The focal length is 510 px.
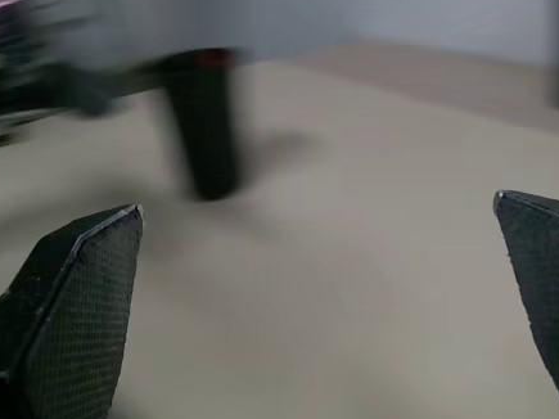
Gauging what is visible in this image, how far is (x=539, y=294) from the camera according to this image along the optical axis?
0.088 meters

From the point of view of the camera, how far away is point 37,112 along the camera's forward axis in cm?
26.2

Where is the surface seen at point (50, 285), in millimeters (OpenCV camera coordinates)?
(-30, 10, 66)

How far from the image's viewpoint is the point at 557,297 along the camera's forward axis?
0.082 m

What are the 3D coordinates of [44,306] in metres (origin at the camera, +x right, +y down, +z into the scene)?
(-0.029, 0.012, 0.063)

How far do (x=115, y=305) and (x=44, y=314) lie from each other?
22mm

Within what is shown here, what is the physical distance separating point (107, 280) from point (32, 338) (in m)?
0.022

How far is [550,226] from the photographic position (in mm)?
83

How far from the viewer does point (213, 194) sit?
0.430m

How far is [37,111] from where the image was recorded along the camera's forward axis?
0.262 meters

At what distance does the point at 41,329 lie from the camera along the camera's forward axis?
6.1 cm

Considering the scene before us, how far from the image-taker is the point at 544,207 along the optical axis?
8.6 centimetres

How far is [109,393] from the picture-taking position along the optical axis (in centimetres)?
8.0

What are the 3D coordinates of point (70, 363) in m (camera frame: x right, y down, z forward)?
(-0.027, 0.020, 0.067)
